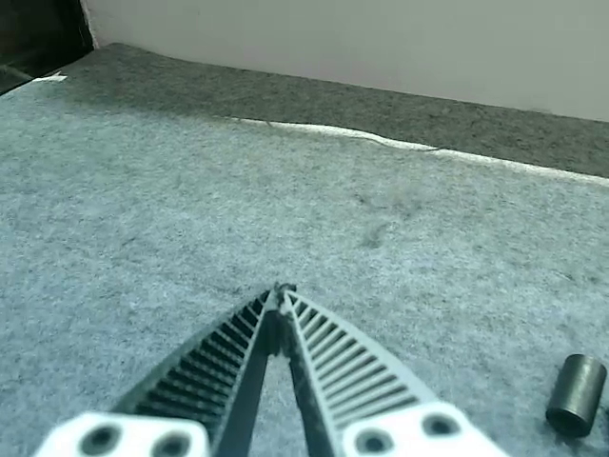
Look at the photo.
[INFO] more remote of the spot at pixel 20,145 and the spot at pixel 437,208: The spot at pixel 20,145.
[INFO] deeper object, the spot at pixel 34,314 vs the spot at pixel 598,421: The spot at pixel 34,314.
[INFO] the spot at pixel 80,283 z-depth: 27 centimeters.
